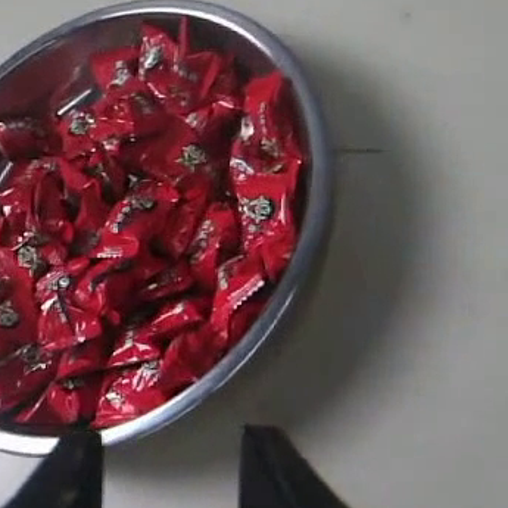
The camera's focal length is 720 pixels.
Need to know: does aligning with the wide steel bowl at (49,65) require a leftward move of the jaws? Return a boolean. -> true
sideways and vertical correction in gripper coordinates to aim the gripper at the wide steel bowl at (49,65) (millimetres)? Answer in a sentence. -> To center the wide steel bowl at (49,65) on the tool axis, the gripper moves 65mm left and 46mm up.
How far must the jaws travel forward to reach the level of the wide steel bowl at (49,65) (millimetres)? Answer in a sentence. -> In the pointing direction, the distance still to close between the jaws and the wide steel bowl at (49,65) is 315mm.
